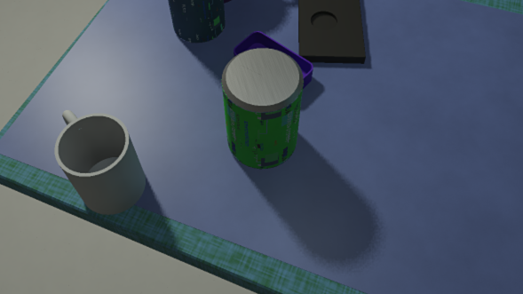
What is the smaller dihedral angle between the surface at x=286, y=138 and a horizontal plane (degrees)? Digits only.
90
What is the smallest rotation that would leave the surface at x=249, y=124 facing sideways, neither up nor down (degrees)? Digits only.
0
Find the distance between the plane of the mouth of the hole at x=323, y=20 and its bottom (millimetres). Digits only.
5
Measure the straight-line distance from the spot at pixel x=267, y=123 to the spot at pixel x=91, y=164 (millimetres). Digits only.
199
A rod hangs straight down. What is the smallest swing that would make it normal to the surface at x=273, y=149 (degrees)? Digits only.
90
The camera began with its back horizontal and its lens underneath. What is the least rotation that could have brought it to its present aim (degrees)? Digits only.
31
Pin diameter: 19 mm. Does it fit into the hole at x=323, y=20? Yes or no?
yes
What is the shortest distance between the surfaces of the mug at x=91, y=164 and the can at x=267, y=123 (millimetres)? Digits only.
92
